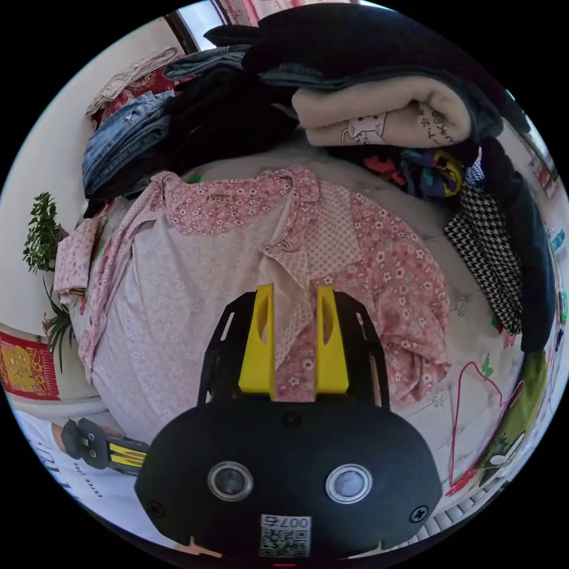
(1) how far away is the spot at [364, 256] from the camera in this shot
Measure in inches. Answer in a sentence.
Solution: Measured from the camera, the spot at [364, 256] is 7.1 inches away.
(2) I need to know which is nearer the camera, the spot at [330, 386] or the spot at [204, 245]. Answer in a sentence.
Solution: From the camera's viewpoint, the closer of the spot at [330, 386] and the spot at [204, 245] is the spot at [330, 386].
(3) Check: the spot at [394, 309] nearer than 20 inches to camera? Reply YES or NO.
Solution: YES
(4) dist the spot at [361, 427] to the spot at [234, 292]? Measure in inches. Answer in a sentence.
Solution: A straight line from the spot at [361, 427] to the spot at [234, 292] would be 7.2 inches long.
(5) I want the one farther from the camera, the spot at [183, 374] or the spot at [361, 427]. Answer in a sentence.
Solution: Of the spot at [183, 374] and the spot at [361, 427], the more remote from the camera is the spot at [183, 374].
